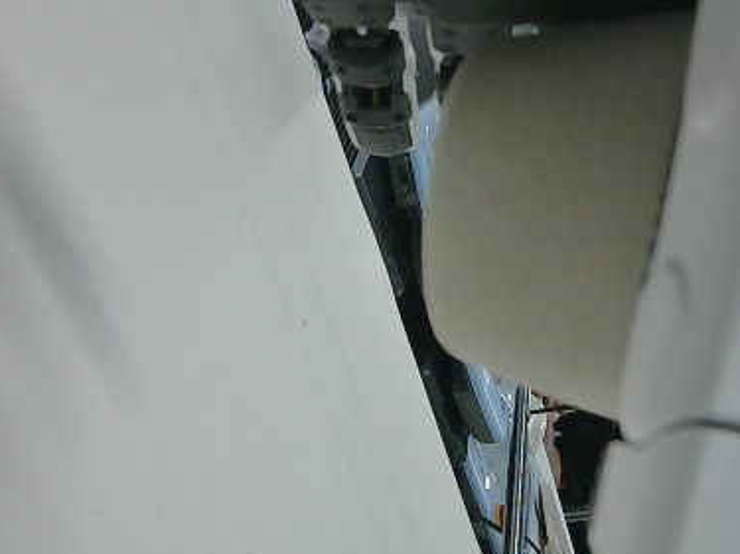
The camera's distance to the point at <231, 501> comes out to 15.5 inches.
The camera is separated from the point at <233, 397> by 16.2 inches.
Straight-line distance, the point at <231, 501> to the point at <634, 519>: 13.0 inches.
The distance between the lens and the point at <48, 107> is 12.9 inches.
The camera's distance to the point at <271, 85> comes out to 20.0 inches.
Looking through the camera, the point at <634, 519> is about 3.3 inches away.
